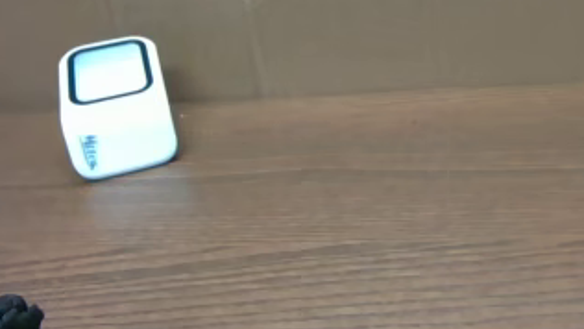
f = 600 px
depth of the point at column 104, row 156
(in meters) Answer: 0.538 m
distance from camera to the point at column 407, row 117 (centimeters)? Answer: 57.2 cm
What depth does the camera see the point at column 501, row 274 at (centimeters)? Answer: 36.7 cm
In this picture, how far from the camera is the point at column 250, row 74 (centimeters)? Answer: 65.7 cm
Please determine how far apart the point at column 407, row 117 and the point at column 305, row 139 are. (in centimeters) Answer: 10.1 cm
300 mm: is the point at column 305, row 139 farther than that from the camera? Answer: Yep
